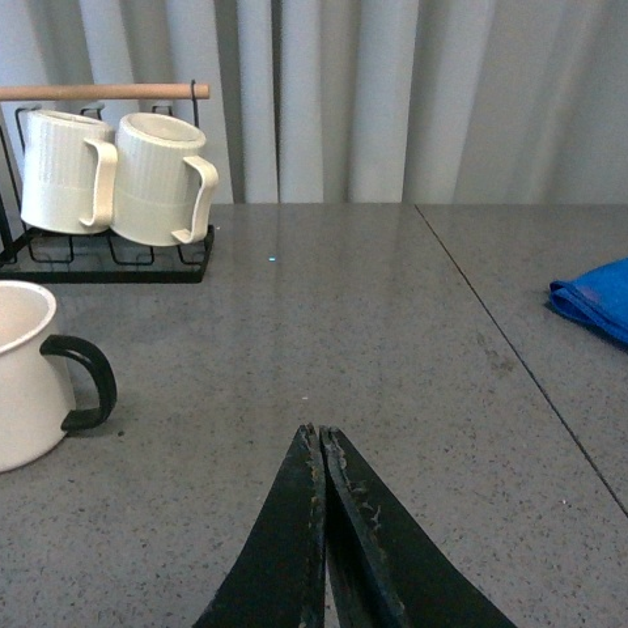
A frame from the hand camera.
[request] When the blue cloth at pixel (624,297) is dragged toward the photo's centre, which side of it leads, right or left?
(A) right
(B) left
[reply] (B)
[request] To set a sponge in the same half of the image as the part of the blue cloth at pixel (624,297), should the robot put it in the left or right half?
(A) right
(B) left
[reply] (A)
